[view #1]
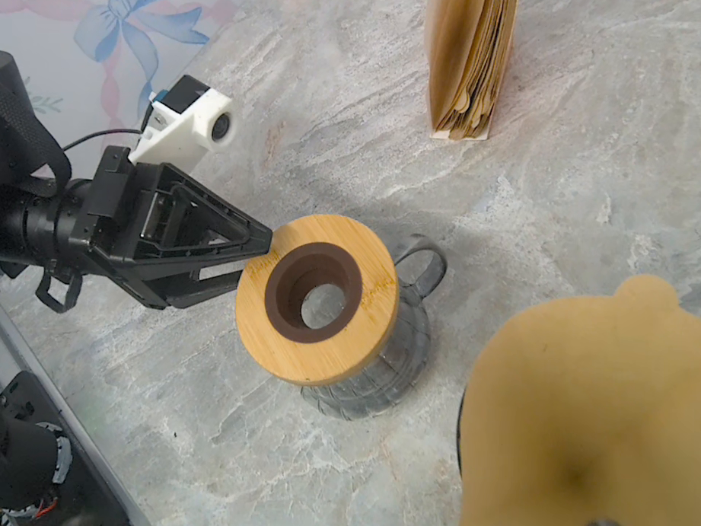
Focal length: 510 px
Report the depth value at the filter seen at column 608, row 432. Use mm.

The camera is 209 millimeters from the filter seen at column 608, row 432.

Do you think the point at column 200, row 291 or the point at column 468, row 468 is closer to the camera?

the point at column 468, row 468

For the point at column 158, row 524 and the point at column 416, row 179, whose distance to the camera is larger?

The point at column 416, row 179.

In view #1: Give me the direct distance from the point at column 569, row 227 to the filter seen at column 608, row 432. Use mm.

Straight line: 211 millimeters.

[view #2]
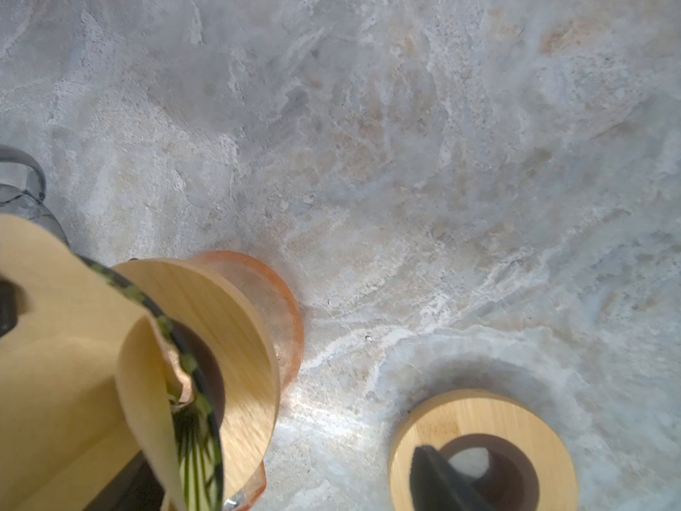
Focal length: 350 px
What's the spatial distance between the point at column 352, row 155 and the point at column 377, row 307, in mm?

Roughly 92 millimeters.

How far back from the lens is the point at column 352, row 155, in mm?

Looks like 223 millimeters.

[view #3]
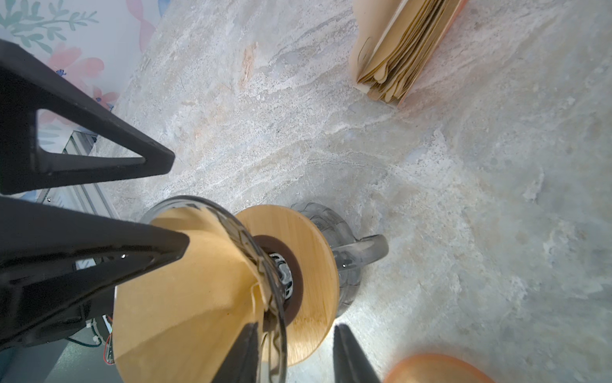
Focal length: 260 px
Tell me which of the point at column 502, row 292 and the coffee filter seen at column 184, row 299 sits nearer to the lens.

That would be the coffee filter seen at column 184, row 299.

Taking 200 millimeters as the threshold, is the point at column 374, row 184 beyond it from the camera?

yes

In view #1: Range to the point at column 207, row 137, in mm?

Estimated at 349 millimeters.

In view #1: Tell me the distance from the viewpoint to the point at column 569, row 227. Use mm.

That's 390 millimeters.

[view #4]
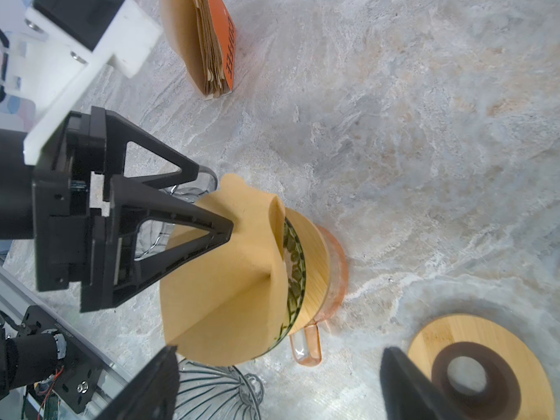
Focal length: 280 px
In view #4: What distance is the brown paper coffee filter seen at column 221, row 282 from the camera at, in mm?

Its depth is about 192 millimeters.

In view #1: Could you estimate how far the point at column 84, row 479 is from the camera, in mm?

I'd estimate 419 millimeters.

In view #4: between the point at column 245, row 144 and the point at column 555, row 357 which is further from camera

The point at column 245, row 144 is deeper.

